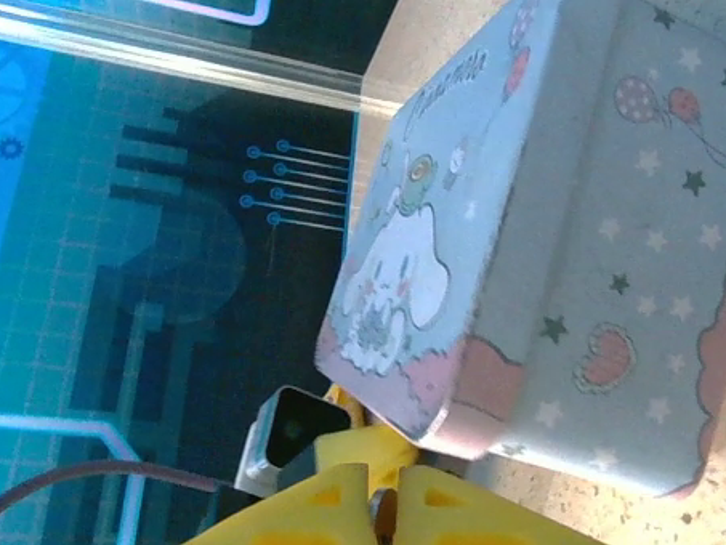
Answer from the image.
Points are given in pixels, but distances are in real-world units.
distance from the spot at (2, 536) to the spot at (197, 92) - 589 mm
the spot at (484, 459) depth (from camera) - 321 mm
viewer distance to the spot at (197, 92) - 875 mm
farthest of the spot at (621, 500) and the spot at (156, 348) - The spot at (156, 348)
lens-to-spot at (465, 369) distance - 135 mm
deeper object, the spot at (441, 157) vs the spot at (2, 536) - The spot at (2, 536)
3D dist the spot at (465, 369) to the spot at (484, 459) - 205 mm
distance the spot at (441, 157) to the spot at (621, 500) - 133 mm
